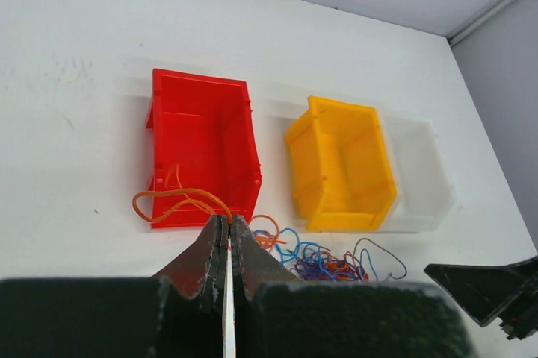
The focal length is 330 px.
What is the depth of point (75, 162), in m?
0.379
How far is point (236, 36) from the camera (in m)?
0.544
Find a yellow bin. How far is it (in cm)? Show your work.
Location: (344, 188)
Opposite edges: (332, 100), (349, 229)
Apparent span = √((349 − 332)² + (229 − 100)²) = 130 px
Real span ≈ 18.4 cm
Distance from the camera = focal length × real span ÷ apparent span = 330 × 18.4 ÷ 130 = 46.7 cm
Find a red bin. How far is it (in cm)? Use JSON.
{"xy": [199, 113], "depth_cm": 45.3}
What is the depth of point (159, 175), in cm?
33.8
